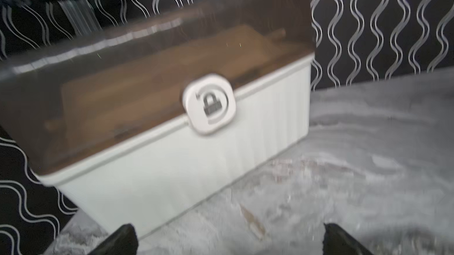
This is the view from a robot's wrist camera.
How much more must the gripper move forward for its fingers to be level with the brown-lidded white storage box at (167, 131)? A rough figure will do.
=> 106 millimetres
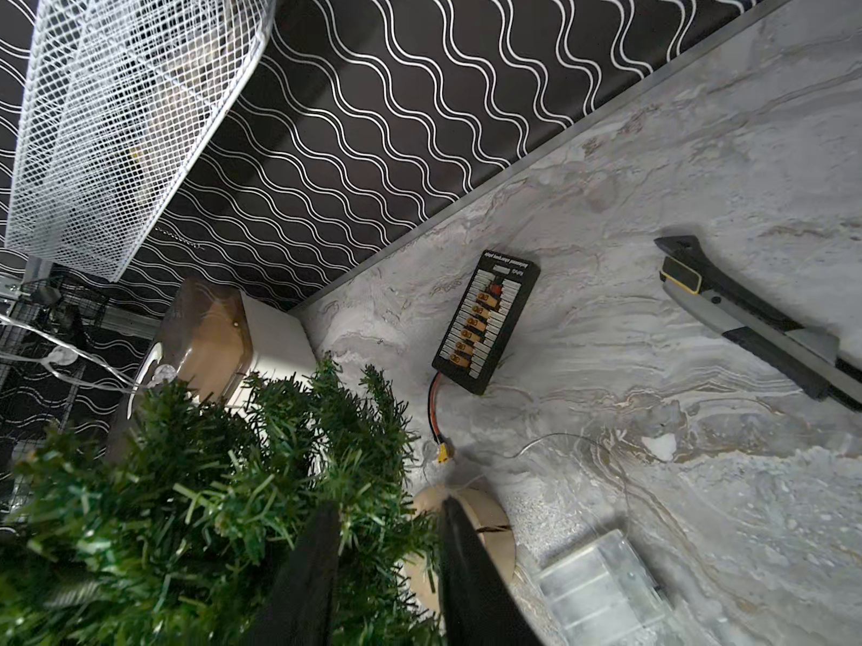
How much more must the gripper move forward for its fingers to be level with the black connector board at (487, 319)? A rough figure will do.
=> 291 millimetres
